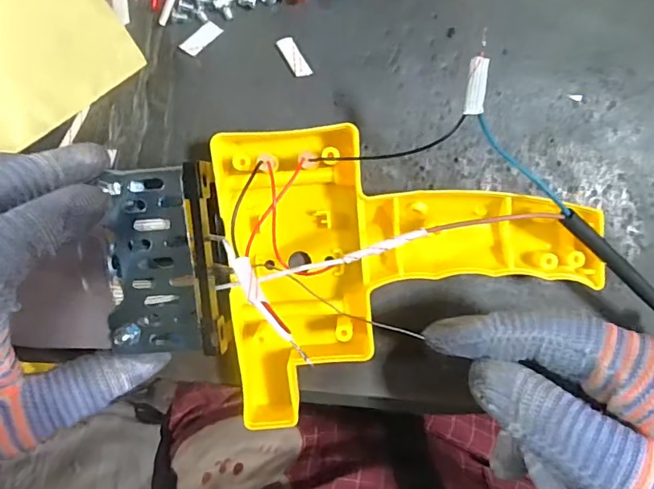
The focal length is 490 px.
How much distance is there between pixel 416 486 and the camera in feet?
1.04

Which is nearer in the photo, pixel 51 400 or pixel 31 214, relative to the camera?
pixel 31 214

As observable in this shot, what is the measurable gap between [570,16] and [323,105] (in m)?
0.12

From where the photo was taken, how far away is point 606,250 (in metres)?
0.20

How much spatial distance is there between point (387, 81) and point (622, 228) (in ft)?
0.43

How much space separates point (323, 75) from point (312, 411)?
0.27m

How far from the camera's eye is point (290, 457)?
35.4 centimetres

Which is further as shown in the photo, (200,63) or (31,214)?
(200,63)

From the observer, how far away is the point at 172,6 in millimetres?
212

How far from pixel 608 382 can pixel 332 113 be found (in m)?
0.15

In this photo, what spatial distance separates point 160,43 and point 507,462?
234 mm

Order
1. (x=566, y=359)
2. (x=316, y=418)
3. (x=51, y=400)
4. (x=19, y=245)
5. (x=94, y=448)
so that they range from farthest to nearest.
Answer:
(x=94, y=448) → (x=316, y=418) → (x=51, y=400) → (x=566, y=359) → (x=19, y=245)

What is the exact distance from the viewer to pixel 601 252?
0.653 ft

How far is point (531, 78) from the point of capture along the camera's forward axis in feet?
0.74

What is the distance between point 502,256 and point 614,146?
0.08m

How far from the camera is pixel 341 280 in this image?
8.90 inches

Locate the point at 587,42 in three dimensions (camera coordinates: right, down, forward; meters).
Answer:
(0.120, -0.093, 0.227)

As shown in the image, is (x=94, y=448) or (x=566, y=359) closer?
(x=566, y=359)

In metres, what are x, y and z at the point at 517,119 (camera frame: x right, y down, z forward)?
(0.088, -0.058, 0.228)

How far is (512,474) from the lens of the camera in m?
0.20

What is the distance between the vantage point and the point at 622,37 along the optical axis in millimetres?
228

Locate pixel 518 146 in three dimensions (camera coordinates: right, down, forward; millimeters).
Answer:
(89, -45, 229)

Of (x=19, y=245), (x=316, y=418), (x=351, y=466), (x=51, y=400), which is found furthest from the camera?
(x=316, y=418)
